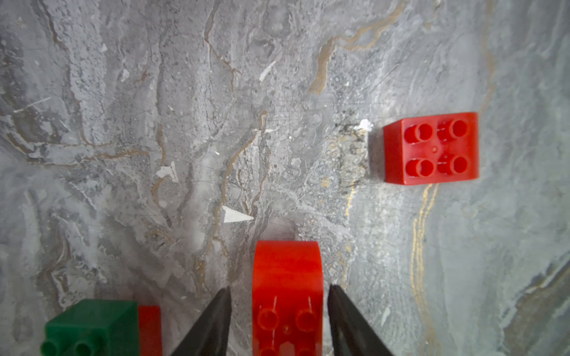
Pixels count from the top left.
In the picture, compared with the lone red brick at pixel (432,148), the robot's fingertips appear lower.
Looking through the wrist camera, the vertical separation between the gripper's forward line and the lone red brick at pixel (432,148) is 5.7 cm up.
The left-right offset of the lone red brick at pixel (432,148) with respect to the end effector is 7.7 cm to the right.
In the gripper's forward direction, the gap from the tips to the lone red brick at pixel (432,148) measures 3.5 cm.
